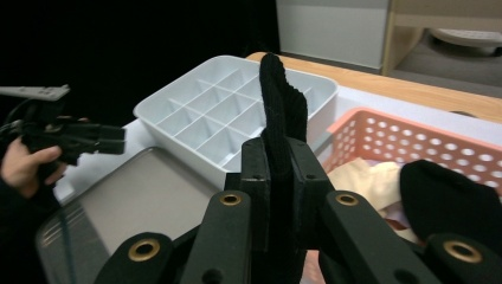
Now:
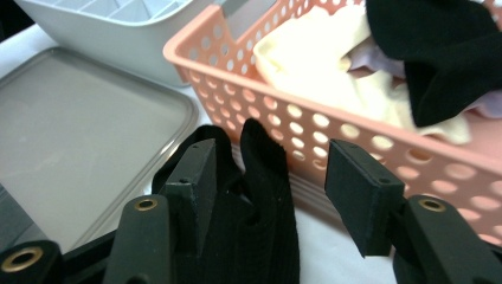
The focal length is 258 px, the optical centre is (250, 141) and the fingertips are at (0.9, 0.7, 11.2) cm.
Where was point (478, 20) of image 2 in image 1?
[492, 212]
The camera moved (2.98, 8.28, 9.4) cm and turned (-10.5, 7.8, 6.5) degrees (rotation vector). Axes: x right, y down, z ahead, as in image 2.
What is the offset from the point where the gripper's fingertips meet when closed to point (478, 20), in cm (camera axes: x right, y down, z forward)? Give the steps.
Match in image 1: (492, 212)
Lens distortion: small
Without the rotation = (492, 212) rotated by (10.5, -7.8, -6.5) degrees = (432, 136)
Shift in y = 136 − 20 = 116 px
Pixels from centre = 136 − 141 = -5 px
Depth = (focal length × move down − pixels from centre × move ahead) / shift = (258 × 8.28 − (-5) × 9.4) / 116 = (2136.24 − (-47)) / 116 = 2183.24 / 116 = 18.8 cm
Right of the camera ≈ 16.8 cm
Down from the camera ≈ -9.0 cm
From the fingertips = (right, down, depth) − fingertips = (16.8, -9.0, 18.8) − (0.9, 0.7, 11.2) = (15.9, -9.7, 7.6) cm
Between the fingers? no
